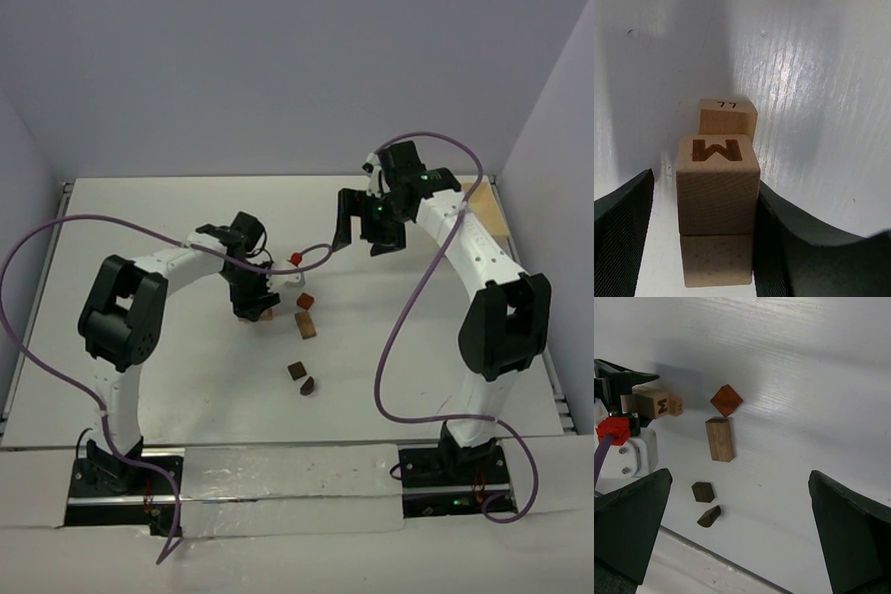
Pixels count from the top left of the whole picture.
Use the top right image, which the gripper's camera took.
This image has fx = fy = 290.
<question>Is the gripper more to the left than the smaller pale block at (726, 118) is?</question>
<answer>Yes</answer>
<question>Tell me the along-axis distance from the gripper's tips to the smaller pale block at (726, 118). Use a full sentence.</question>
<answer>Measured along the approach axis, the fingertips are short of the smaller pale block at (726, 118) by 0.2 inches.</answer>
